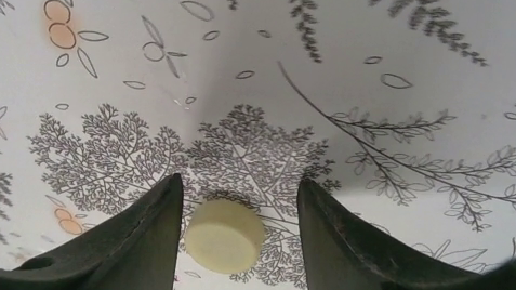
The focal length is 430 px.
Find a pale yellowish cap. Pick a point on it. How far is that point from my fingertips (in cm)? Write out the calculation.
Where the fingertips would meet: pixel (239, 186), depth ≈ 14.9 cm
Pale yellowish cap: pixel (224, 236), depth ≈ 15.7 cm
Ahead = object depth − fingertip depth = 15.7 − 14.9 = 0.8 cm
Right of the fingertips ≈ -0.6 cm
Down from the fingertips ≈ 2.0 cm
Total distance = √(ahead² + right² + down²) = √(0.8² + (-0.6)² + 2.0²) = 2.2 cm
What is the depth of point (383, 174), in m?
0.139
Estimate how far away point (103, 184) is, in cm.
17.3
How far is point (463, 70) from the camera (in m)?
0.114
